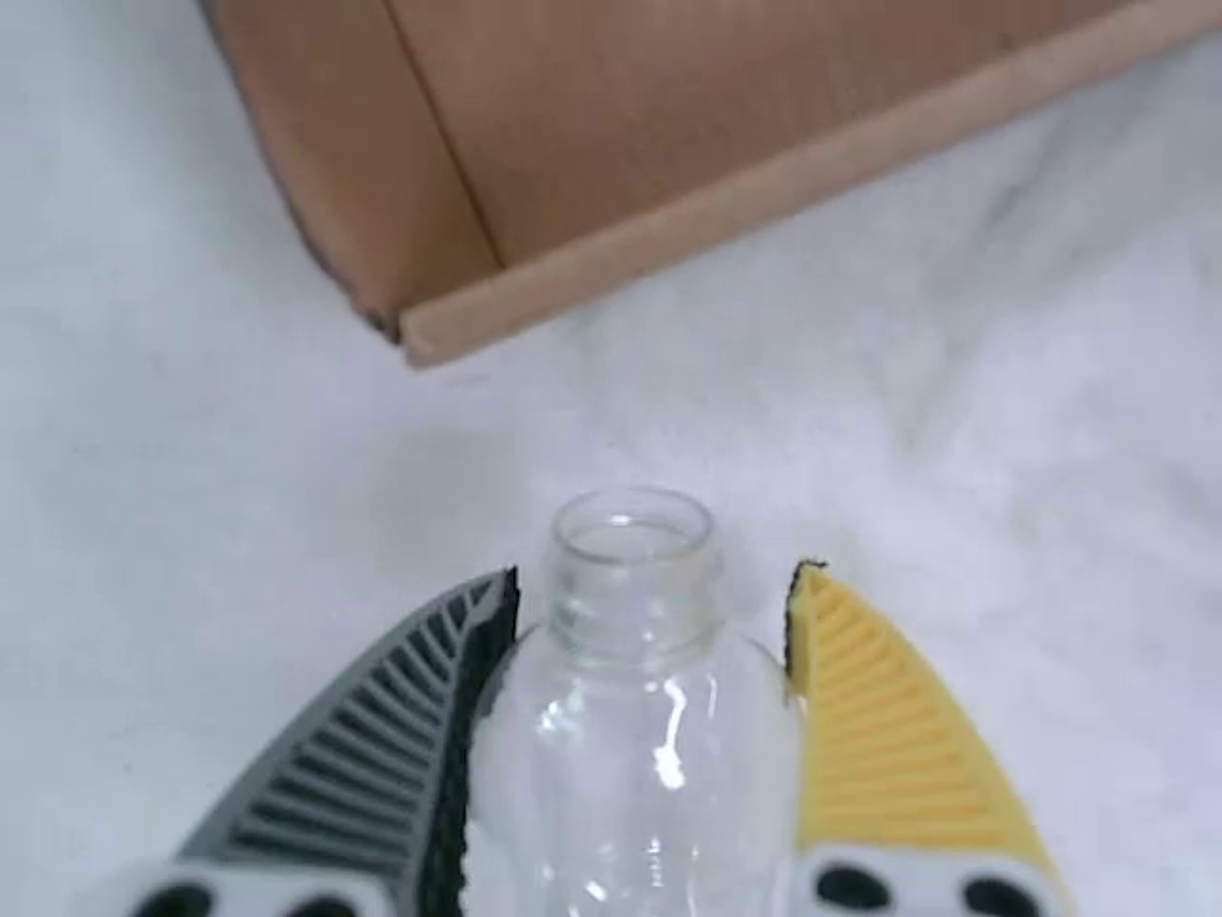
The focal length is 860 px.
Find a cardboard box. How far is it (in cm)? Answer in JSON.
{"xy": [485, 161], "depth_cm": 12.6}
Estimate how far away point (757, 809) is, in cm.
9.4
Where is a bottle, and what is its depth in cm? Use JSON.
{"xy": [638, 736], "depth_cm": 9.7}
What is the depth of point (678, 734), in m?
0.10
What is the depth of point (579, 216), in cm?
12.6
